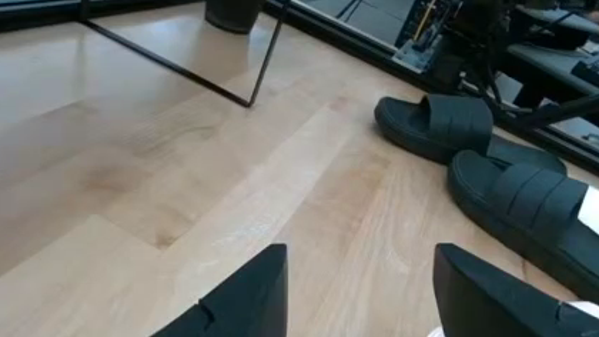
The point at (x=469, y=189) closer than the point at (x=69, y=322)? no
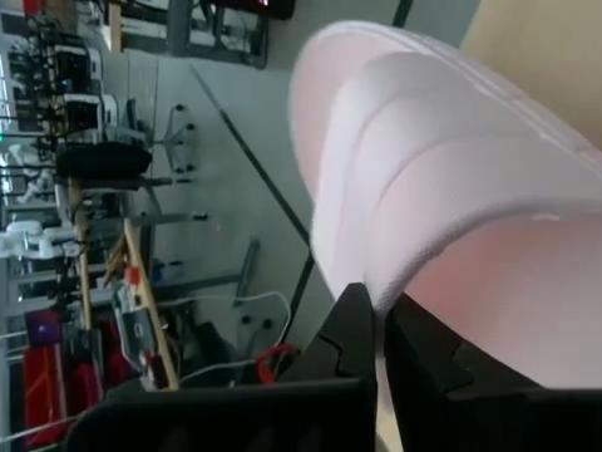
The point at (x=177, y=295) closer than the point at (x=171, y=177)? yes
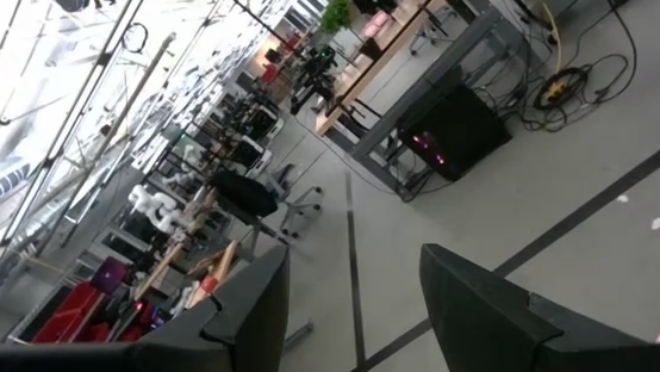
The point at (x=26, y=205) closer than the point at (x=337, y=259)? no
